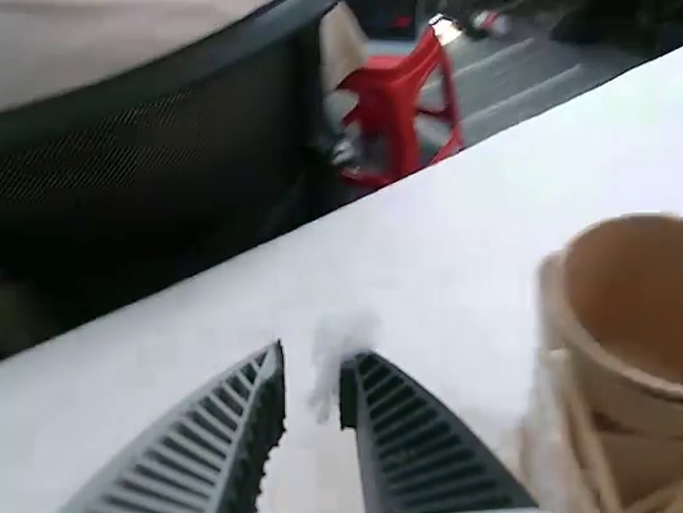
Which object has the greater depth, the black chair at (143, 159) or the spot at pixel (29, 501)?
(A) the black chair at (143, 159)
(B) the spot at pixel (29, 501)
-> A
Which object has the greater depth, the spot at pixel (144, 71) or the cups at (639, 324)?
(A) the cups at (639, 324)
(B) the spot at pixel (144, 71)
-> B
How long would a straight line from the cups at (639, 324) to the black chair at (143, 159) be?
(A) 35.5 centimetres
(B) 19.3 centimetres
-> A
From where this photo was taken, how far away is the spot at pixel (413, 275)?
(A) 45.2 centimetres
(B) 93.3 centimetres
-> A
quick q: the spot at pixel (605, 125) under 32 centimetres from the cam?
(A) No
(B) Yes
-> A
